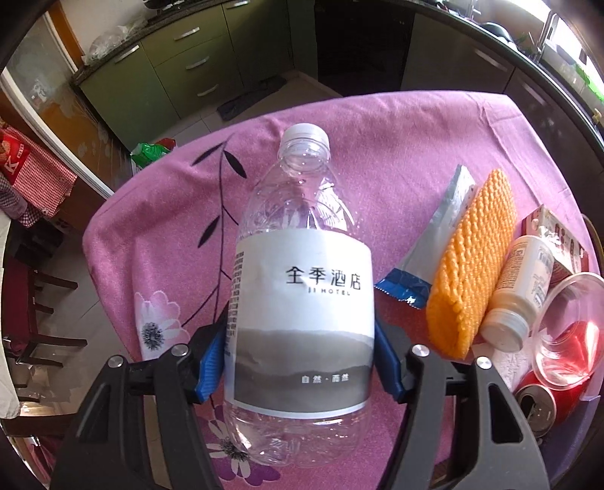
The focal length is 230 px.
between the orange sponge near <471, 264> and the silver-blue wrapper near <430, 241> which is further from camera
silver-blue wrapper
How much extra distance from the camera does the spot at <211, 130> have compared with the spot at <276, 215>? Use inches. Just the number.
42.9
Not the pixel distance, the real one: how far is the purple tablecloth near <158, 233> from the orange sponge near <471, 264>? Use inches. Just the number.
8.8
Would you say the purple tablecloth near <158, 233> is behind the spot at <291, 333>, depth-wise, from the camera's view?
Yes
